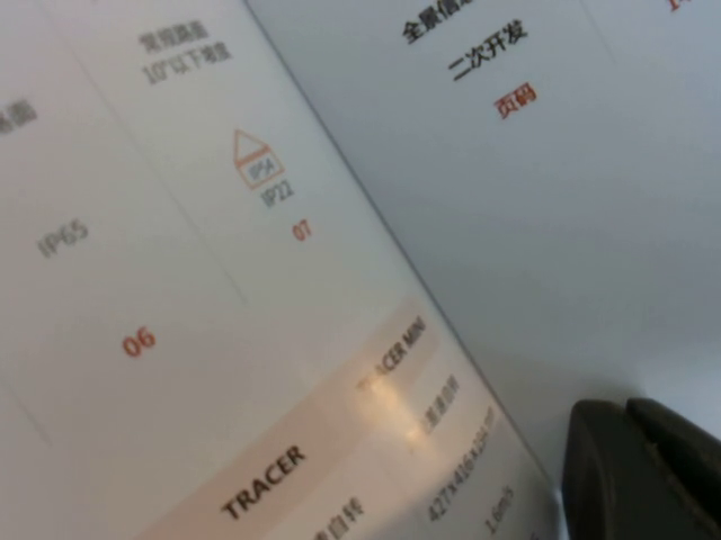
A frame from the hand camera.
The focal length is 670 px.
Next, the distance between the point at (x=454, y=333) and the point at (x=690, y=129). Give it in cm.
That's roughly 5.2 centimeters.
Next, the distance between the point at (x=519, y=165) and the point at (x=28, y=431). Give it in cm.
That's roughly 7.8 centimeters.
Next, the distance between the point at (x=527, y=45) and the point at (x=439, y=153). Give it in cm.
That's roughly 2.3 centimeters.
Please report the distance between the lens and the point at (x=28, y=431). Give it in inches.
I'd say 2.9 inches.
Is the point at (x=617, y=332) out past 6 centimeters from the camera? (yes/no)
yes
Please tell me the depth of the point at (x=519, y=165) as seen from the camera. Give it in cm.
The depth is 10.7 centimeters.
